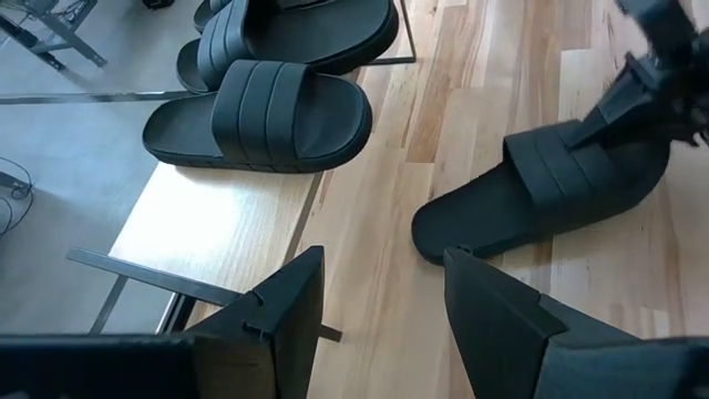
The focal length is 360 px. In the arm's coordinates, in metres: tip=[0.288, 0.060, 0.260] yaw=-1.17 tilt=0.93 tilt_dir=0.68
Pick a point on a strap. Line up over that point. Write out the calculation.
Strap: pixel (257, 98)
Spot straight below the gripper: (471, 366)
Gap right in the image ≈ -0.122 m
Gap up in the image ≈ 0.183 m
Image right, in the arm's axes = (cos(yaw), sin(yaw)) = (cos(-1.17), sin(-1.17)) = (0.390, -0.921)
Image up, in the arm's axes = (-sin(yaw), cos(yaw)) = (0.921, 0.390)
Move = gap right · image right + gap up · image up = -0.122 · (0.390, -0.921) + 0.183 · (0.921, 0.390) = (0.121, 0.184) m
New position = tip + move = (0.288, 0.060) + (0.121, 0.184) = (0.409, 0.244) m
Length of the move = √(0.121² + 0.184²) = 0.220 m
Lined up already (within 0.02 m)? 0.220 ≥ 0.02, so no
